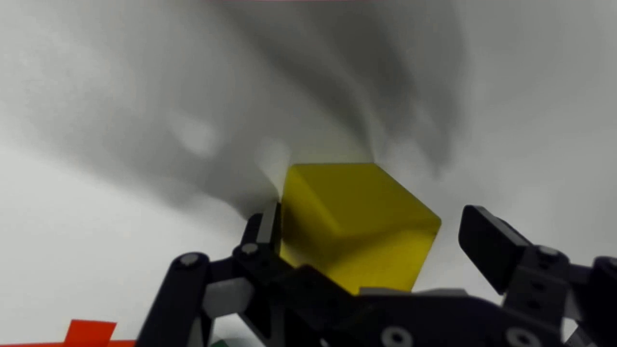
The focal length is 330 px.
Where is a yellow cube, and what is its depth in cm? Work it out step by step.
Pixel: (357, 206)
Edge pixels: (283, 186), (428, 253)
Size in the image = √((428 - 283)² + (253 - 186)²) = 160 px
Actual size ≈ 6.8 cm
Depth = focal length × actual size / size in the image = 330 × 6.8 / 160 = 14.0 cm
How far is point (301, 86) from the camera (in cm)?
13.3
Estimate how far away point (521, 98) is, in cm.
18.9
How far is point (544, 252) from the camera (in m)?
0.11
